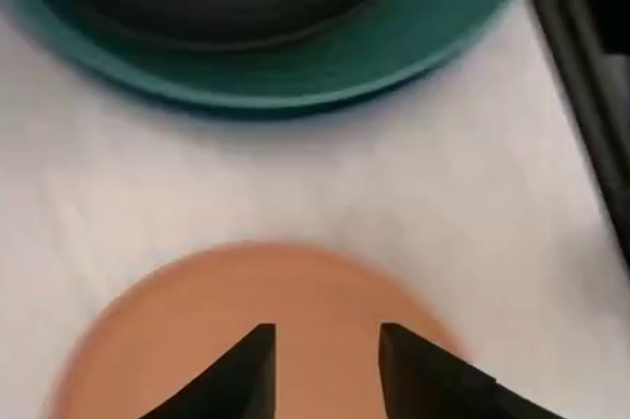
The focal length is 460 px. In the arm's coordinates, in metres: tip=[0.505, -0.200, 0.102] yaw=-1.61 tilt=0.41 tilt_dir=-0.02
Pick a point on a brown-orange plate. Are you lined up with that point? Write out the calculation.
Brown-orange plate: pixel (250, 308)
Spot straight below the gripper: (308, 317)
Error right in the image ≈ -0.026 m
Error up in the image ≈ 0.004 m
Image right, in the arm's axes = (cos(yaw), sin(yaw)) = (cos(-1.61), sin(-1.61)) = (-0.039, -0.999)
Image up, in the arm's axes = (-sin(yaw), cos(yaw)) = (0.999, -0.039)
Move = error right * image right + error up * image up = -0.026 * (-0.039, -0.999) + 0.004 * (0.999, -0.039) = (0.005, 0.026) m
Goal = tip + move = (0.505, -0.200) + (0.005, 0.026) = (0.510, -0.174) m
Distance to move = sqrt(0.005^2 + 0.026^2) = 0.026 m
Lined up (within 0.02 m)? 0.026 >= 0.02, so no
